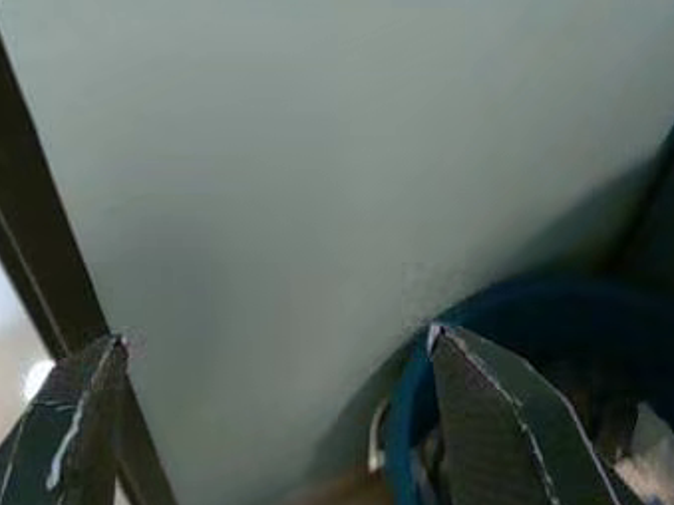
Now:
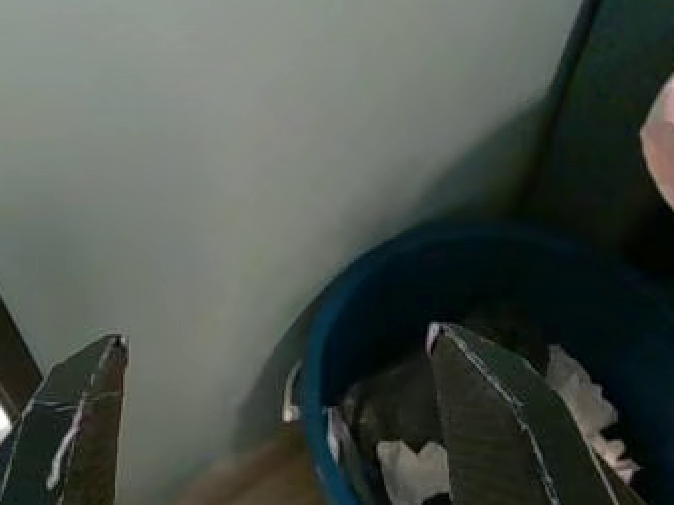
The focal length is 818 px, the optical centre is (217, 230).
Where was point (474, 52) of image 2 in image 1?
[592, 116]
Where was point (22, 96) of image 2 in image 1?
[169, 164]
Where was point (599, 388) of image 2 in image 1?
out of view
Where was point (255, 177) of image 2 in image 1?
[367, 233]
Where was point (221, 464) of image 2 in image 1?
[292, 492]
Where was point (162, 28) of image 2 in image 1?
[305, 101]
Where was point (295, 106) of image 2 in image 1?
[415, 168]
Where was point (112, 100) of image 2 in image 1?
[249, 166]
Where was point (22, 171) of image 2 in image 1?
[158, 231]
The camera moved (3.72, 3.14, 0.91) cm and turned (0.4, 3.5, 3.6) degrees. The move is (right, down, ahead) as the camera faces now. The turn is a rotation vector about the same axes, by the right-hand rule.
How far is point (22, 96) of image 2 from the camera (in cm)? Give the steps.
Same point in image 1: (169, 164)
Lens distortion: small
With the camera's turn undone = (169, 164) rotated by (-0.4, -3.5, -3.6) degrees = (115, 174)
Disparity in x = 115 - 22 = 93 px
Pixels from centre = 115 - 217 = -102 px
Depth = (focal length · move right - pixels from centre · move ahead) / disparity = (818 · 3.72 - (-102) · 0.91) / 93 = (3042.96 - (-92.82)) / 93 = 3135.78 / 93 = 33.7 cm
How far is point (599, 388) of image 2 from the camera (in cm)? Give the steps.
Same point in image 1: out of view, so can't triangulate
Depth ≈ 66.0 cm
